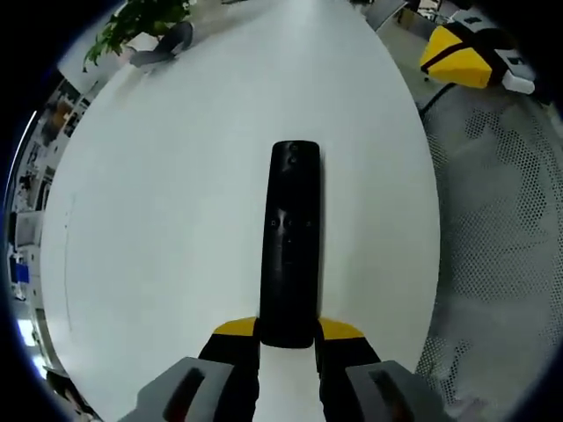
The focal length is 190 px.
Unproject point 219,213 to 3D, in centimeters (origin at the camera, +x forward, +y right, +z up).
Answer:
(14.5, -5.9, 1.0)

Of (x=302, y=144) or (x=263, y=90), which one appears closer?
(x=302, y=144)

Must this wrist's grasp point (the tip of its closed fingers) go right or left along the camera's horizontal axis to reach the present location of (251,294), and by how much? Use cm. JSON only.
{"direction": "left", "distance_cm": 2.8}

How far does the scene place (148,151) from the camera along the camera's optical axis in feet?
0.543

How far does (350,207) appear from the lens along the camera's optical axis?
0.141 metres

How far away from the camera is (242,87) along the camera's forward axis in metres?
0.176

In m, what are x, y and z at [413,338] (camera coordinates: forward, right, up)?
(0.115, 0.110, -0.101)

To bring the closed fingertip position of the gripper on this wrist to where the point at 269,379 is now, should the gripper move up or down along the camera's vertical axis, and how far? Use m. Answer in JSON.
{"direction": "down", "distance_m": 0.080}

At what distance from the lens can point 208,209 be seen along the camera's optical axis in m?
0.146

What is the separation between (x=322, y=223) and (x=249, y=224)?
0.184ft

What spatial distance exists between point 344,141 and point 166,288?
0.212 metres

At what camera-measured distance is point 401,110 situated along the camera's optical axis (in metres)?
0.159

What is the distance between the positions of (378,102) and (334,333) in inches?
8.99

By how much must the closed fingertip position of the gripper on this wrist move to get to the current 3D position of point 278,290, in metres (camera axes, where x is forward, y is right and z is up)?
(-0.015, -0.005, 0.010)

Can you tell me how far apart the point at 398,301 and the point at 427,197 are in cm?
9.8

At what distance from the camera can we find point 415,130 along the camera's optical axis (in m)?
0.152

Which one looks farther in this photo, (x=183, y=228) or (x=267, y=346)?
(x=183, y=228)

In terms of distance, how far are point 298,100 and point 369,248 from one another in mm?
163

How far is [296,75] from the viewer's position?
0.578ft

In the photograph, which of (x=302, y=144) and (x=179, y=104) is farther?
(x=179, y=104)

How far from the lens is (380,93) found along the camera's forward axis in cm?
16.6

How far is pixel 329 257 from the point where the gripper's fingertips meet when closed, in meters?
0.042

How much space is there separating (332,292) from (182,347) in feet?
0.483

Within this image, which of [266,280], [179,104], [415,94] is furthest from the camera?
[179,104]

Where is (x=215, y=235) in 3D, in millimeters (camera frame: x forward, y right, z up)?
(142, -61, -8)

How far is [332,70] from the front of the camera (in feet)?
0.581

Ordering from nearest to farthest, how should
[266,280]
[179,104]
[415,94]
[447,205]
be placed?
[266,280] < [447,205] < [415,94] < [179,104]
